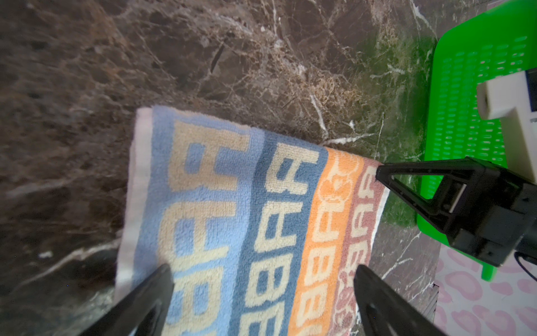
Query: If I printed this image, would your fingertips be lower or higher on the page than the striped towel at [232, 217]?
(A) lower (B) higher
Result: (A)
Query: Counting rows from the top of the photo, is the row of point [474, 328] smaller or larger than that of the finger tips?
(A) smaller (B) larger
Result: (B)
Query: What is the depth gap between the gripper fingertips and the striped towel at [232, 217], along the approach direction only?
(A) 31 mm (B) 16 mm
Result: (A)
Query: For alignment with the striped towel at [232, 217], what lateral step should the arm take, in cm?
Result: Left by 1.7 cm.
